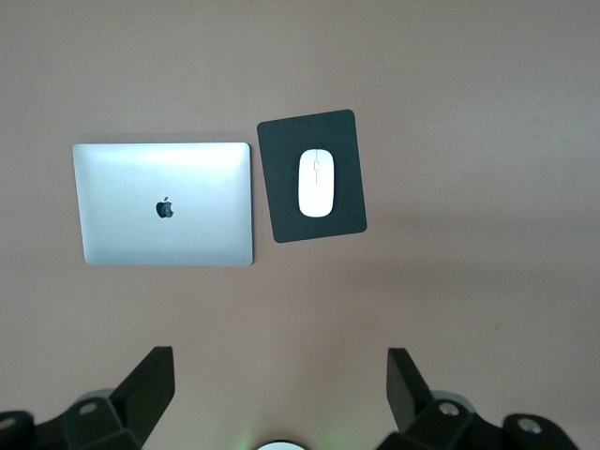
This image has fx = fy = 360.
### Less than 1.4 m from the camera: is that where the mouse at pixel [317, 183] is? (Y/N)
Y

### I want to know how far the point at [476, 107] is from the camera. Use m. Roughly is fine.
0.60

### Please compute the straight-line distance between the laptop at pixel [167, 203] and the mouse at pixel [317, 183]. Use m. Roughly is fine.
0.26

